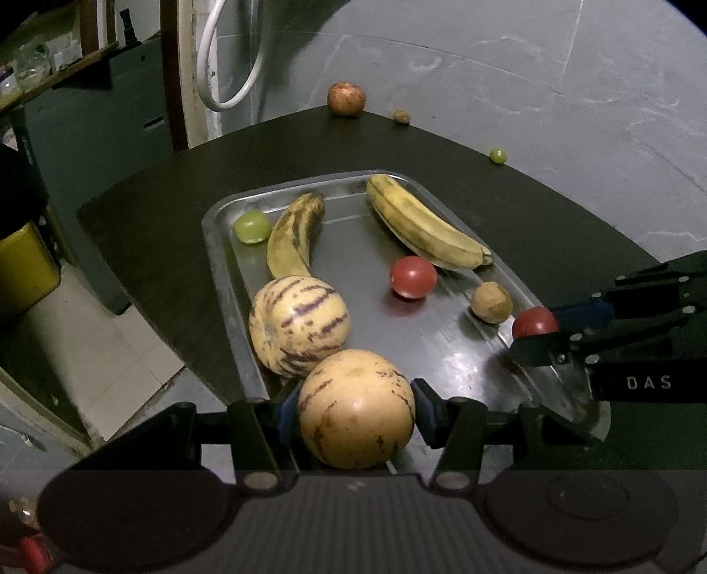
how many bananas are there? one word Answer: Two
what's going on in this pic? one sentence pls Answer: Two black grippers are each holding a round piece of fruit at a metal tray with more fruit on it, set on a dark table by a grey wall.
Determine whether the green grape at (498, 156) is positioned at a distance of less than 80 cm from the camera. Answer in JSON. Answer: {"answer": true}
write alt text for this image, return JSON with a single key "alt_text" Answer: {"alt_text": "Black grippers holding round fruit over a metal tray of mixed fruit on a dark table"}
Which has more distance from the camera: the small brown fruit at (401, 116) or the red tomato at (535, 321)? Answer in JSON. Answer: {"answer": "small brown fruit"}
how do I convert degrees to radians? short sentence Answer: Multiply the degrees by pi and divide by 180.
